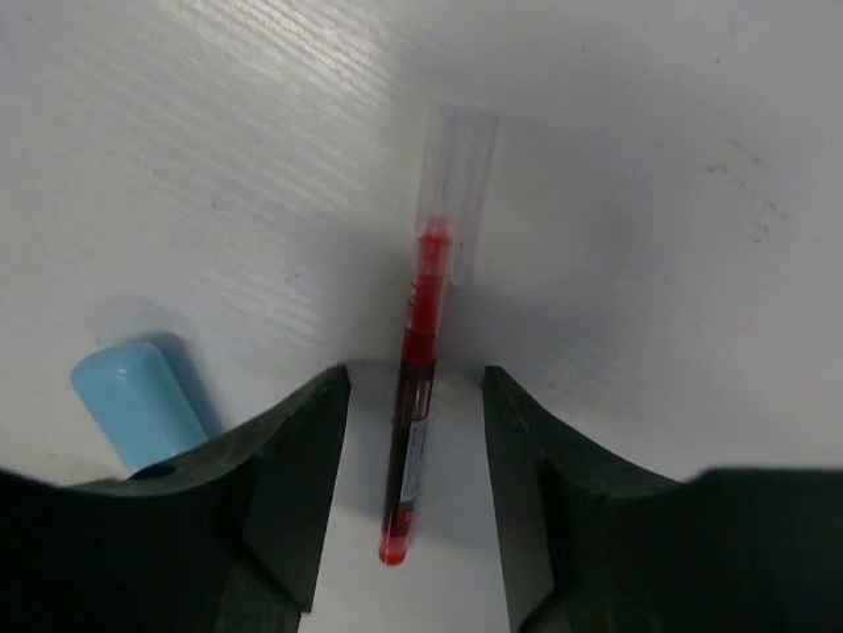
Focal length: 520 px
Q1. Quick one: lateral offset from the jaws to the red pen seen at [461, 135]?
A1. right: 0.012 m

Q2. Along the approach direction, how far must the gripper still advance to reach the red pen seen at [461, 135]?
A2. roughly 0.029 m

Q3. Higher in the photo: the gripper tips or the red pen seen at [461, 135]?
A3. the red pen seen at [461, 135]

